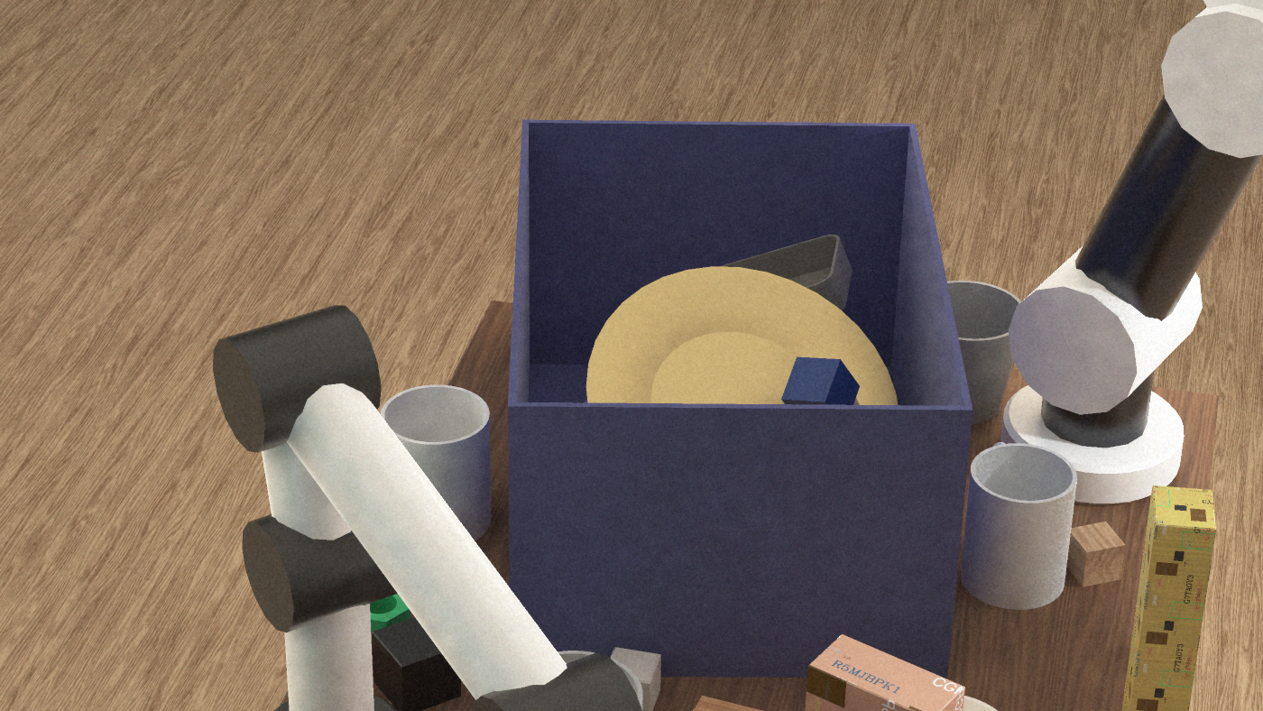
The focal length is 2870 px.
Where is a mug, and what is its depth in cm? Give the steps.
Position in the image: (1018, 525)
Endpoints: (1008, 608), (1027, 443)
Apparent span = √((1027 - 1008)² + (608 - 443)²) = 166 px
Actual span ≈ 11.9 cm
Distance = focal length · actual span / apparent span = 2870 · 11.9 / 166 = 205.7 cm
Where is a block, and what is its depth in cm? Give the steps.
Position in the image: (820, 383)
Endpoints: (788, 380), (856, 382)
Apparent span = √((856 - 788)² + (382 - 380)²) = 68 px
Actual span ≈ 4.8 cm
Distance = focal length · actual span / apparent span = 2870 · 4.8 / 68 = 202.6 cm
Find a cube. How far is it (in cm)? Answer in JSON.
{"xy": [411, 668], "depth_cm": 190.5}
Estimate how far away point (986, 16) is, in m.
4.274
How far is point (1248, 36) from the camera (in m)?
1.882
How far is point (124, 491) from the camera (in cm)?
319.5
